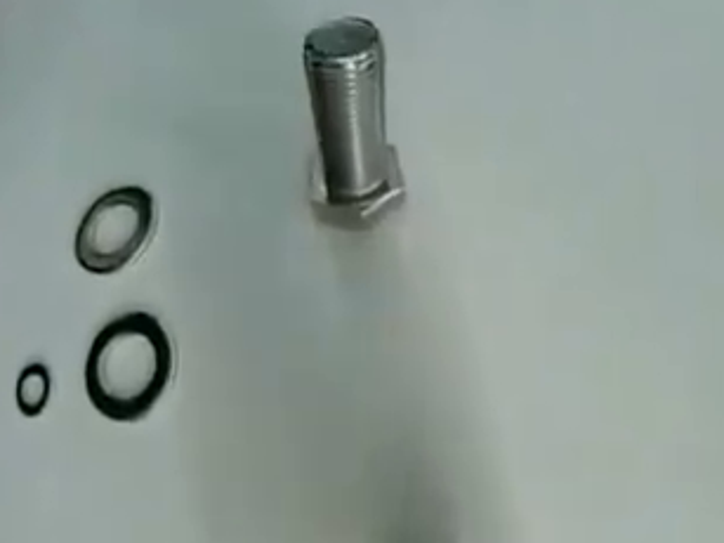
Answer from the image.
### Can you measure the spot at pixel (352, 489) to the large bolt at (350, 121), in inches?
Straight line: 3.9 in.

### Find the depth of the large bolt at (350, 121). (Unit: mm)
The camera is 126 mm from the large bolt at (350, 121).

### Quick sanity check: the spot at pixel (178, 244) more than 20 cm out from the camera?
No

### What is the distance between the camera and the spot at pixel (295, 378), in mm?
Somewhere near 143 mm.

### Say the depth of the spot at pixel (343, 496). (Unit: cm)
12.7 cm.

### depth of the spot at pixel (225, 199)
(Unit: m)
Depth: 0.171 m.

